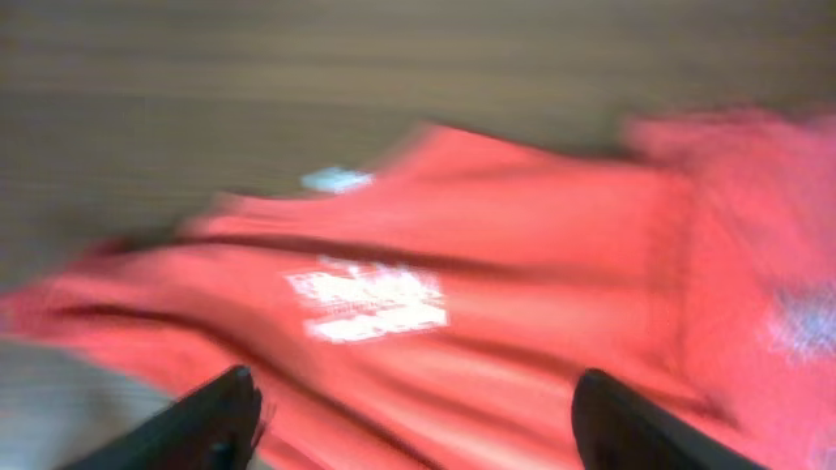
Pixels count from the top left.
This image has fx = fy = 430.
Is the gripper to the left of the orange-red T-shirt at 431,300 in the image? (yes/no)
yes

Distance from the jaw tips to the orange-red T-shirt at 431,300 along the approach axis (millimeters)?
about 220 mm

